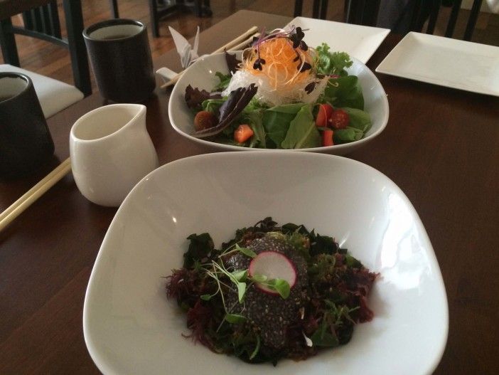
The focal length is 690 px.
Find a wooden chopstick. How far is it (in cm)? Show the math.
Pixel: (225, 47)
Edge pixels: (161, 87), (257, 30)
Size in the image = √((257 − 161)² + (87 − 30)²) = 112 px
True size ≈ 12.3 cm
Depth = focal length × true size / size in the image = 690 × 12.3 / 112 = 75.8 cm
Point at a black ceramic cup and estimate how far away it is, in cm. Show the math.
Pixel: (121, 60)
Edge pixels: (107, 20), (136, 102)
Size in the image = √((136 − 107)² + (102 − 20)²) = 87 px
True size ≈ 8.0 cm
Depth = focal length × true size / size in the image = 690 × 8.0 / 87 = 63.4 cm
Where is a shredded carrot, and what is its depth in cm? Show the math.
Pixel: (280, 62)
Edge pixels: (246, 57), (310, 70)
Size in the image = √((310 − 246)² + (70 − 57)²) = 65 px
True size ≈ 5.9 cm
Depth = focal length × true size / size in the image = 690 × 5.9 / 65 = 62.6 cm
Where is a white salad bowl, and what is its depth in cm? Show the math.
Pixel: (210, 81)
Edge pixels: (170, 98), (387, 111)
Size in the image = √((387 − 170)² + (111 − 98)²) = 217 px
True size ≈ 20.0 cm
Depth = focal length × true size / size in the image = 690 × 20.0 / 217 = 63.6 cm
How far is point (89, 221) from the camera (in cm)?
54.0
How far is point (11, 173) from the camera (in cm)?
56.7
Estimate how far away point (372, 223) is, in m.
0.50
